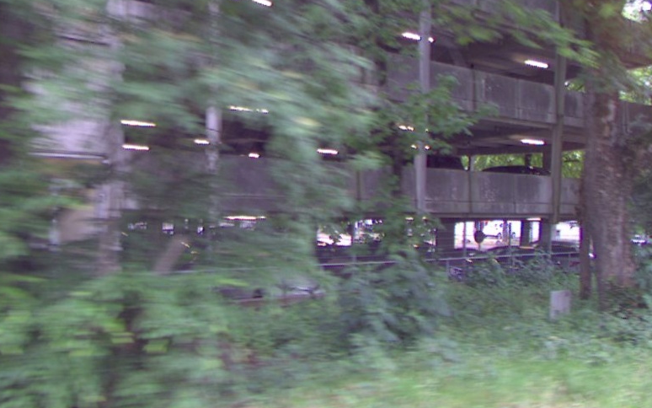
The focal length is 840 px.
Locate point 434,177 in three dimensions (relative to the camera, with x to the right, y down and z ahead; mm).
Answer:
(2890, -673, 24222)

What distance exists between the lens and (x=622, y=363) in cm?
948

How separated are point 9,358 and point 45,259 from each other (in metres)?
0.85

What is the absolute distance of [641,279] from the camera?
13747mm

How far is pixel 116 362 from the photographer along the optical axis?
20.3ft

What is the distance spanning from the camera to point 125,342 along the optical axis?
6.28 m

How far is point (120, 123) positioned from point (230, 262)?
1767 mm

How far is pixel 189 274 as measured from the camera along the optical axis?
5.89m

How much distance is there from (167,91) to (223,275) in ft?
4.57

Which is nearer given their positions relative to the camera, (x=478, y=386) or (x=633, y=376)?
(x=478, y=386)

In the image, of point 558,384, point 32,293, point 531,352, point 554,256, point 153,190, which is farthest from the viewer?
point 554,256

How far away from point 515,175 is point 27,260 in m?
22.3

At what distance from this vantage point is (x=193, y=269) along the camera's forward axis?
5.92 metres

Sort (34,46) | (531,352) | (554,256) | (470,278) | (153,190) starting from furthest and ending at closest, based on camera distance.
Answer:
(554,256) > (470,278) > (531,352) > (153,190) > (34,46)

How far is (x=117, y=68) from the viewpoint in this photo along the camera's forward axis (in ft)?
17.4

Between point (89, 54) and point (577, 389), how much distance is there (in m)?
5.15

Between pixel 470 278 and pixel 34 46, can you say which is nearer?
pixel 34 46

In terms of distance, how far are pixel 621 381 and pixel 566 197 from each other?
73.5 feet

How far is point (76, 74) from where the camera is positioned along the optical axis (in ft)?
16.5

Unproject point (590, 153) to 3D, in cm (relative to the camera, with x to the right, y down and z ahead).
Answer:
(391, -71, 1363)

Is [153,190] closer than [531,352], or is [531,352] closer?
[153,190]

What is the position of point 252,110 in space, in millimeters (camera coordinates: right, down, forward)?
(-459, -541, 5102)

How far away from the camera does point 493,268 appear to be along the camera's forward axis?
25102 mm
